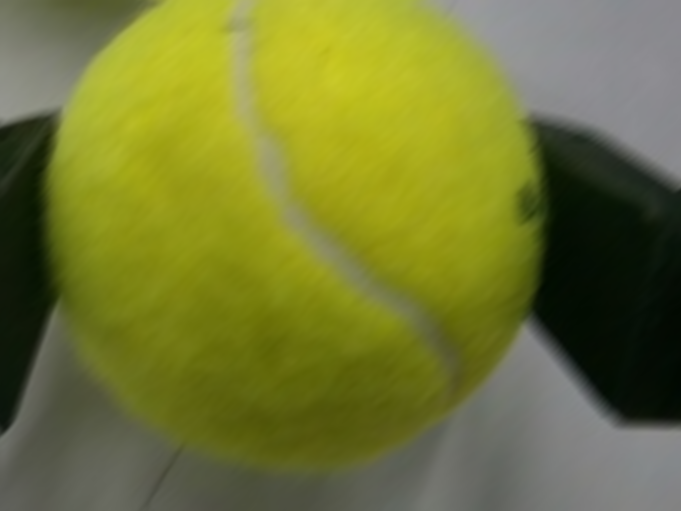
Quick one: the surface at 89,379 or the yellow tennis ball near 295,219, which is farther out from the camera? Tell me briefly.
Probably the surface at 89,379.

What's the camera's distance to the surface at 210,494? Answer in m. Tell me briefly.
0.108 m or so.

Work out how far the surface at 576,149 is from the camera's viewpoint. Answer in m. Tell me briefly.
0.100 m or so.

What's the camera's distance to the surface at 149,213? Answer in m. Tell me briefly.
About 0.073 m from the camera.

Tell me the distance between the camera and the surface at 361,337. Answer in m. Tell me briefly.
Around 0.075 m.

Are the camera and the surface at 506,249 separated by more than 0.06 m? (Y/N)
Y.

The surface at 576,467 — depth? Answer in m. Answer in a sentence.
It's 0.130 m away.

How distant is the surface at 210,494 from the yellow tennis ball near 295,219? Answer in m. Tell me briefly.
About 0.059 m.

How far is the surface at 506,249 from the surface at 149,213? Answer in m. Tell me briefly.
Just about 0.043 m.

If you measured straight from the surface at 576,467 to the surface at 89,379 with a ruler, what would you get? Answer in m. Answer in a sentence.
The distance is about 0.089 m.

